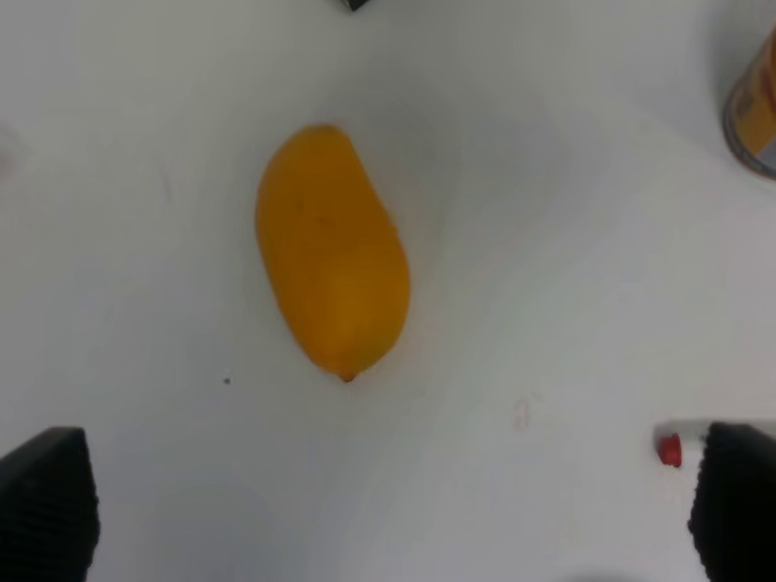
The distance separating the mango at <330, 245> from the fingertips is 20.9 centimeters.
